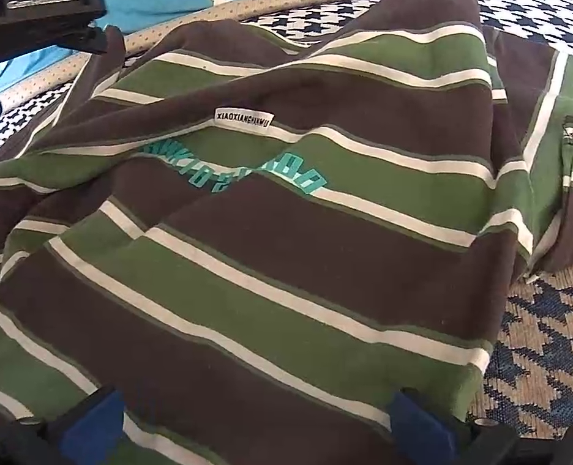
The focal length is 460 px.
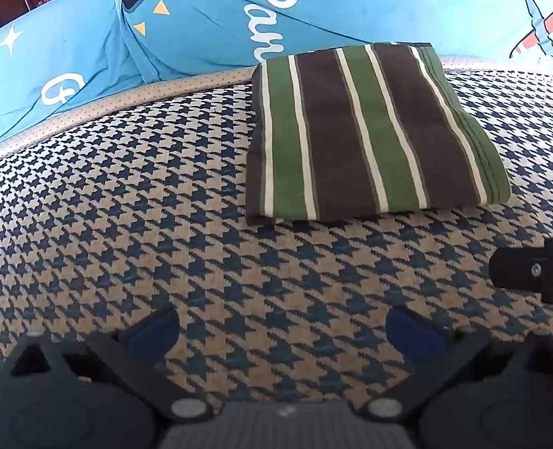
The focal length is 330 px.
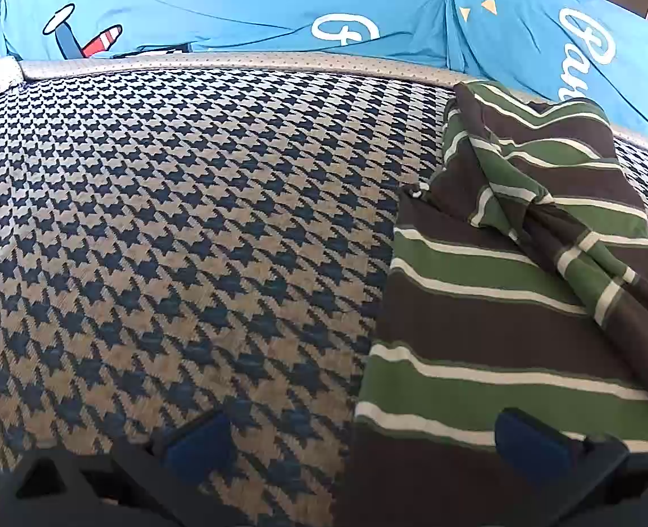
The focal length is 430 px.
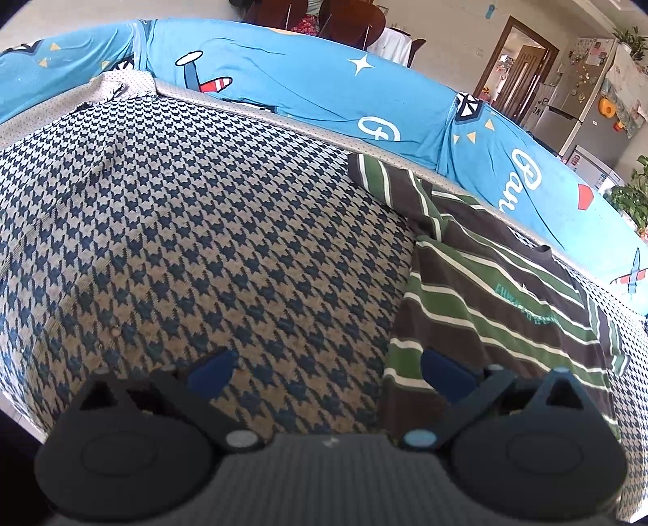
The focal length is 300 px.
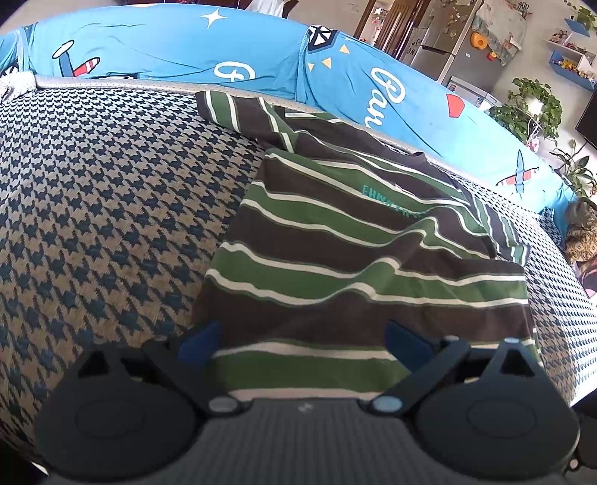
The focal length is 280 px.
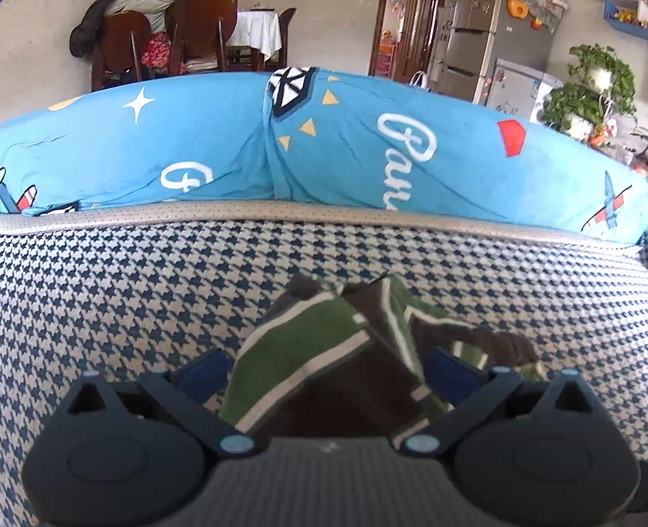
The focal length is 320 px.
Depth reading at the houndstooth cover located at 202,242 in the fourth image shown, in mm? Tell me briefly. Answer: Somewhere near 251 mm.
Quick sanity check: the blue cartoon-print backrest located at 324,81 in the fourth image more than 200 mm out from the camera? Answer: Yes.
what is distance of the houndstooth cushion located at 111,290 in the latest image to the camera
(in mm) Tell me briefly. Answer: It's about 282 mm away.
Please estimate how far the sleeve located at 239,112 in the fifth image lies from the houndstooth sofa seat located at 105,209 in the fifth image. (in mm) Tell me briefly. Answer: About 207 mm.
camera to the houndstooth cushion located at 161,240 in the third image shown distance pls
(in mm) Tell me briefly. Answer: Close to 237 mm.
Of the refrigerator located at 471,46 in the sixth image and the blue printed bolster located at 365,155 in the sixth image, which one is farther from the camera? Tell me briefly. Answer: My answer is the refrigerator.
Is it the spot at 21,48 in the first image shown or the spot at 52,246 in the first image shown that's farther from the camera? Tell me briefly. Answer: The spot at 52,246 in the first image shown is more distant.
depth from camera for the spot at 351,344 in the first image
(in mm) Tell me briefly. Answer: It's about 163 mm away.
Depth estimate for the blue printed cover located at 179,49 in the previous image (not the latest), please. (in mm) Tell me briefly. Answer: About 368 mm from the camera.
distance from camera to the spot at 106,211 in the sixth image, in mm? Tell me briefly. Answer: Approximately 363 mm.
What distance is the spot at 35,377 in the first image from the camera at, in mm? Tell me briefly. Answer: Close to 158 mm.
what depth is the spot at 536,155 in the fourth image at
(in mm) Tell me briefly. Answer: Close to 452 mm.
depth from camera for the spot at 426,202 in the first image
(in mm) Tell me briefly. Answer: The camera is 193 mm from the spot at 426,202 in the first image.
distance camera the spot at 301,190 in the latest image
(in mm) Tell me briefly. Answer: 398 mm.
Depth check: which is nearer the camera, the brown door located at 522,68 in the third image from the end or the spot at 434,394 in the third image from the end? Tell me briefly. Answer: The spot at 434,394 in the third image from the end, it seems.
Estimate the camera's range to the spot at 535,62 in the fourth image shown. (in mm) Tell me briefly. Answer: The depth is 2766 mm.
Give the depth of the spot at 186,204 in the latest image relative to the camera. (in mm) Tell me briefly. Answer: That's 377 mm.
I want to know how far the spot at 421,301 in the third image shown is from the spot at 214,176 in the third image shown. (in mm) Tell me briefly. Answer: That's roughly 169 mm.
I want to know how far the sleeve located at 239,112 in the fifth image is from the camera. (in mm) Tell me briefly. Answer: Depth: 312 mm.
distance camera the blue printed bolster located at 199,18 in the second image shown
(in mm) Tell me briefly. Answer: Around 346 mm.
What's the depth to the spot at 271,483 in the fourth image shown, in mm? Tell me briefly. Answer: That's 45 mm.
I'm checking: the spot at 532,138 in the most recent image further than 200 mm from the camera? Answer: Yes.
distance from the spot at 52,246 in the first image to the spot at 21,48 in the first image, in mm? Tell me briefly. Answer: It's about 102 mm.
